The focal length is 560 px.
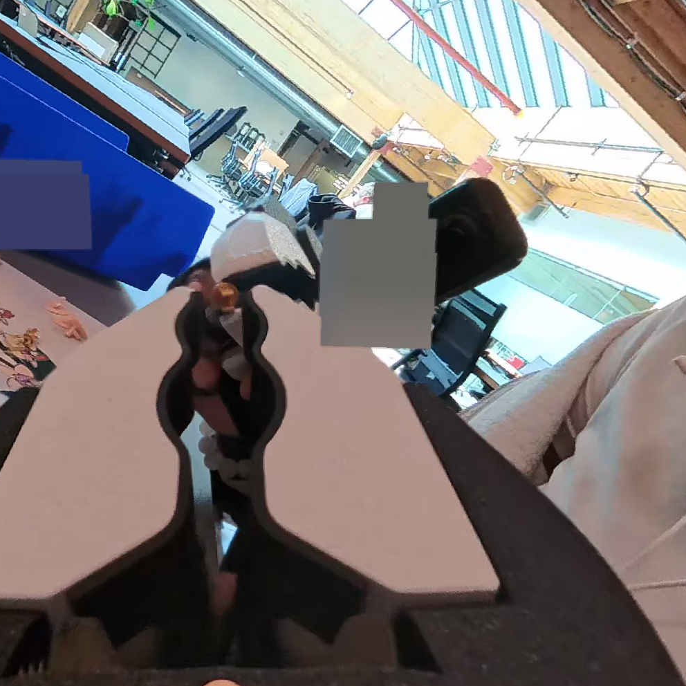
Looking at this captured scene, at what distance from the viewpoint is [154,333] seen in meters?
0.102

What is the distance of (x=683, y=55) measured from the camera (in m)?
4.415

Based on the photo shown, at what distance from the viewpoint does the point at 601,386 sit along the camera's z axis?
384 millimetres

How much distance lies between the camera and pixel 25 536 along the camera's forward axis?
6.3cm

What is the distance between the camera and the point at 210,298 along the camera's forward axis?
0.470 ft

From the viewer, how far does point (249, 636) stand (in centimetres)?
23.4

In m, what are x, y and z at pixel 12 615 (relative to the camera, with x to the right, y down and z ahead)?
(-0.037, 0.031, 0.056)

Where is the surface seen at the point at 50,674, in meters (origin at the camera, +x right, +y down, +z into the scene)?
(-0.028, 0.032, 0.049)

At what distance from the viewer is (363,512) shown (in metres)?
0.076

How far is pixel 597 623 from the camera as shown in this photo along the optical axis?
0.224ft

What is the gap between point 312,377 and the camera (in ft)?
0.321
